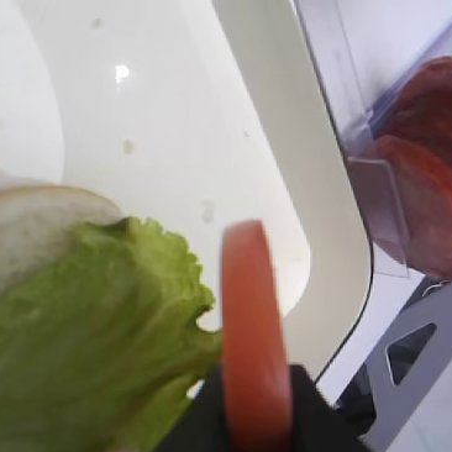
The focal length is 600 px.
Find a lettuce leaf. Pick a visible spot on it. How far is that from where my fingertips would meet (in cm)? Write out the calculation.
Where the fingertips would meet: at (259, 407), depth ≈ 12.1 cm
Lettuce leaf: at (53, 376), depth ≈ 14.7 cm
Forward = object depth − fingertip depth = 14.7 − 12.1 = 2.6 cm
Right of the fingertips ≈ -5.0 cm
Down from the fingertips ≈ -0.2 cm
Distance = √(forward² + right² + down²) = √(2.6² + (-5.0)² + (-0.2)²) = 5.6 cm
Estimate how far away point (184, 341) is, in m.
0.156
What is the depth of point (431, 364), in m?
0.423
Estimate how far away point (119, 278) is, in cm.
15.5
